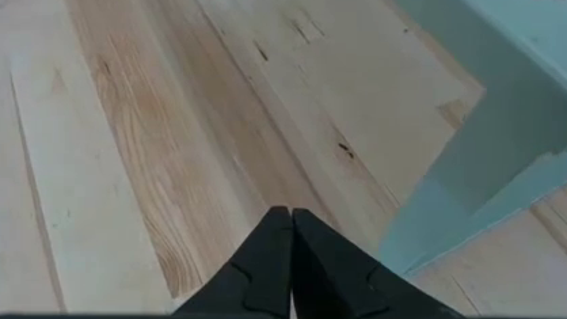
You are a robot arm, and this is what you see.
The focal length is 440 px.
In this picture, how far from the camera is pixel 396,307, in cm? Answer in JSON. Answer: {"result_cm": 6.3}
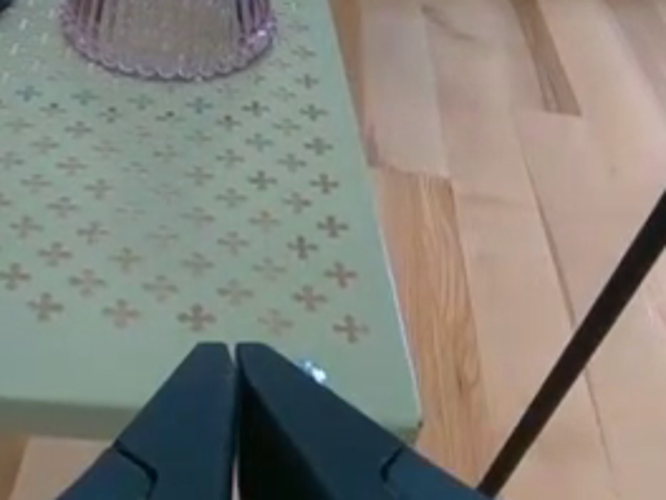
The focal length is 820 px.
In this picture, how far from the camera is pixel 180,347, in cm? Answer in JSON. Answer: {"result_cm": 17.2}
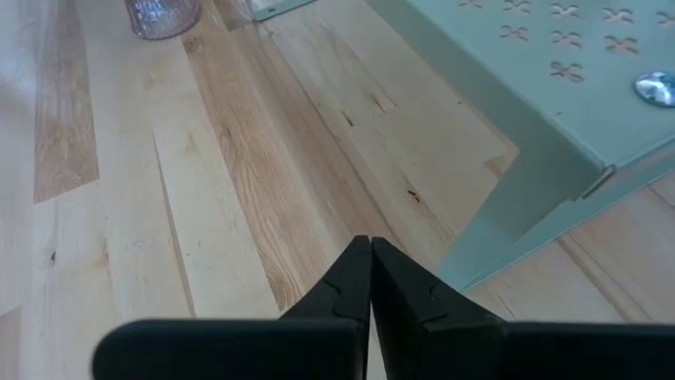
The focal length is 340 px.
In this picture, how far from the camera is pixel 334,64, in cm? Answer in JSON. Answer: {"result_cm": 28.6}
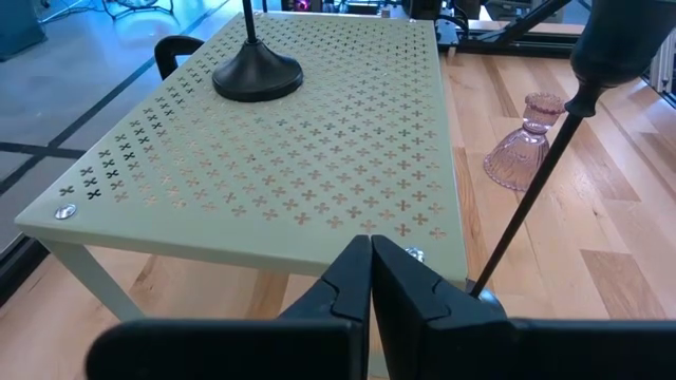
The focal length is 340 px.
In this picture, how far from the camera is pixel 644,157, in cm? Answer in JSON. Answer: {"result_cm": 44.0}
